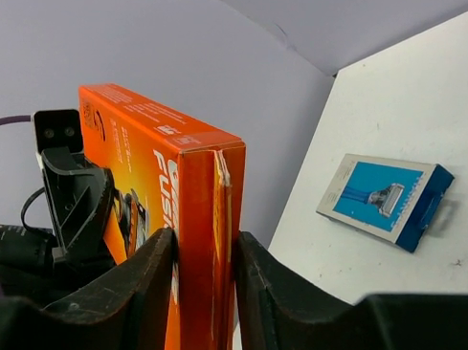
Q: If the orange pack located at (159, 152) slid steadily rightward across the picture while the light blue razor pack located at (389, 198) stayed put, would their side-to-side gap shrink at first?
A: yes
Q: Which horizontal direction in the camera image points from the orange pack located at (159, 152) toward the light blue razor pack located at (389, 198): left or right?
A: right
